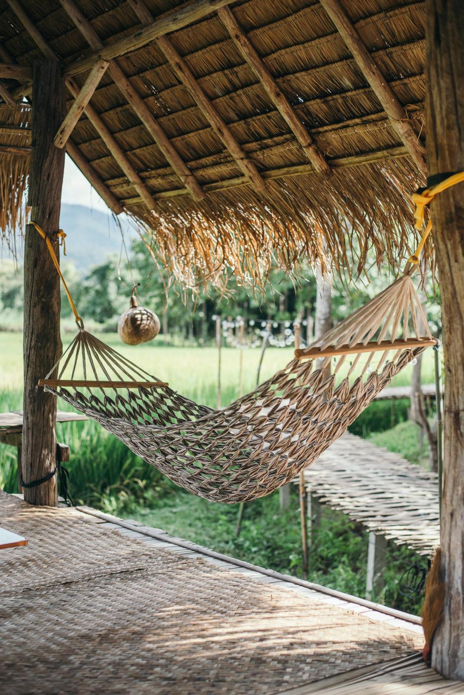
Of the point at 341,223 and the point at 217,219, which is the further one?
the point at 217,219

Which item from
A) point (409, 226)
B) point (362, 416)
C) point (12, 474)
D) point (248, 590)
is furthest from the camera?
point (362, 416)

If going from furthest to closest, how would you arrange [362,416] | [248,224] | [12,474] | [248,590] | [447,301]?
[362,416] > [12,474] > [248,224] > [248,590] > [447,301]

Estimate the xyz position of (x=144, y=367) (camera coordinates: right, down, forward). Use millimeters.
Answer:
(-1256, 286, 9570)

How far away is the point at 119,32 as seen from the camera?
9.34ft

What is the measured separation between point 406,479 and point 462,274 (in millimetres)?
3357

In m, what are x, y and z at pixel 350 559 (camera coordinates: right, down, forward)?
(0.90, 1.60, 5.06)

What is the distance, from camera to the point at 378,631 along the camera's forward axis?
5.91 ft

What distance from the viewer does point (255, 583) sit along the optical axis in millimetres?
2178

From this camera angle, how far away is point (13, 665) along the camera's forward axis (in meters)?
1.55

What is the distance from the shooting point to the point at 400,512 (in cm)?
398

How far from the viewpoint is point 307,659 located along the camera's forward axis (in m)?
1.62

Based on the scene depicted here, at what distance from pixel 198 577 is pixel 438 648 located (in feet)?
2.98

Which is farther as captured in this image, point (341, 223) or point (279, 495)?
point (279, 495)

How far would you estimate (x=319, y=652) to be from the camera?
166 centimetres

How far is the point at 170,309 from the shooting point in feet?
49.7

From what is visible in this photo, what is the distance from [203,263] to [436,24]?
213 cm

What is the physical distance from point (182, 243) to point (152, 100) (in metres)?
0.74

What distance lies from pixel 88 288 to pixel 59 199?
14.5 metres

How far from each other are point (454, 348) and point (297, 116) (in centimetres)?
144

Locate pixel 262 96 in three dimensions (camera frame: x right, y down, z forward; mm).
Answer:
(123, -1029, 2744)

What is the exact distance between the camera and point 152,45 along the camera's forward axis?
286 centimetres

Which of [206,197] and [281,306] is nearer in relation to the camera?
[206,197]
